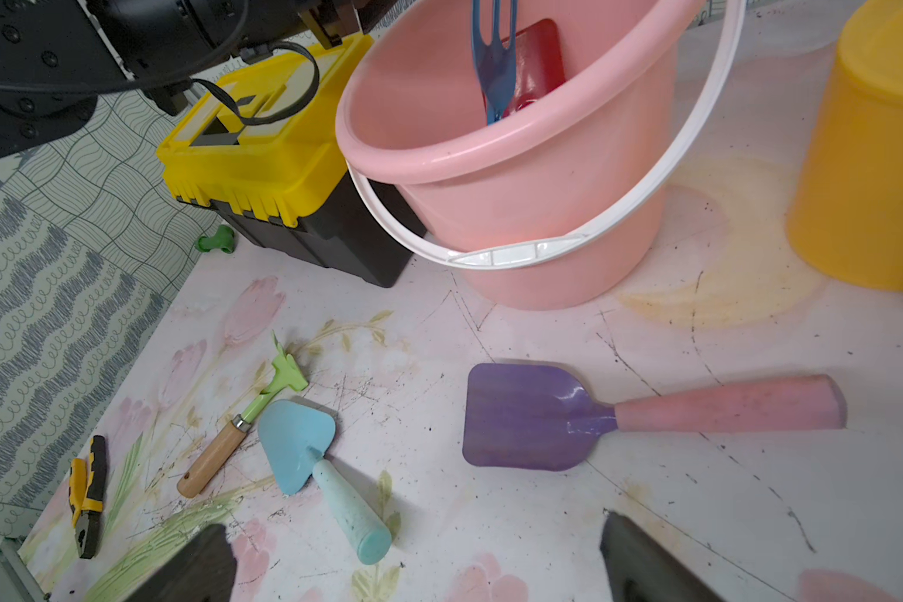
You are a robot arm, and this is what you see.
Prompt: Does the right side of the frame lie nearer to the pink handle than the left side does?
Response: Yes

Prompt: To get the pink handle centred in the shot as soon as possible, should the camera turn right or left?
Response: Right

